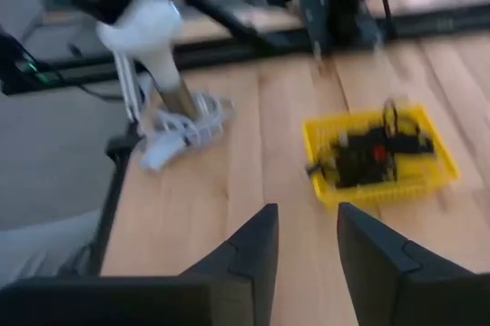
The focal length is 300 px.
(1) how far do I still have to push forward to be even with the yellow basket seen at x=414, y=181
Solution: 0.184 m
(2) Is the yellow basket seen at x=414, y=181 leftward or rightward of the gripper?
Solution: right
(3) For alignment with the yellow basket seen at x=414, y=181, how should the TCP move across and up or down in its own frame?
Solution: right by 0.127 m, down by 0.068 m
